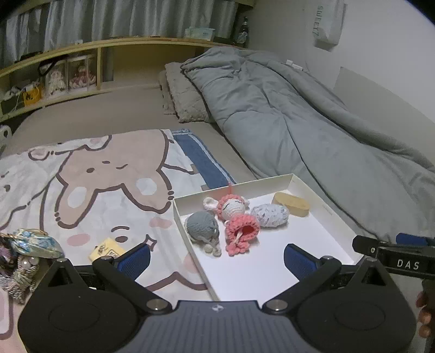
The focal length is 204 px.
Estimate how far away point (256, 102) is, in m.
0.664
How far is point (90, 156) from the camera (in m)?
0.476
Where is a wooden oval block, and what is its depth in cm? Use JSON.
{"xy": [291, 204], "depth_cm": 43.7}
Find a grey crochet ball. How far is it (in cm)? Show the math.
Pixel: (202, 227)
Endpoints: (195, 212), (214, 256)
Span in the image = √((214 − 195)² + (256 − 212)²) = 48 px
Real span ≈ 8.3 cm
Depth = focal length × real span / span in the image = 204 × 8.3 / 48 = 35.3 cm
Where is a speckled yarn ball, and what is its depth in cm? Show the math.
Pixel: (269, 215)
Endpoints: (269, 203), (269, 228)
Span in the image = 228 − 203 = 25 px
Real span ≈ 4.8 cm
Depth = focal length × real span / span in the image = 204 × 4.8 / 25 = 39.2 cm
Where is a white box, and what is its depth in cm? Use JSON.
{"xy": [321, 231], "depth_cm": 42.2}
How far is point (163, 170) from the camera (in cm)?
48.3
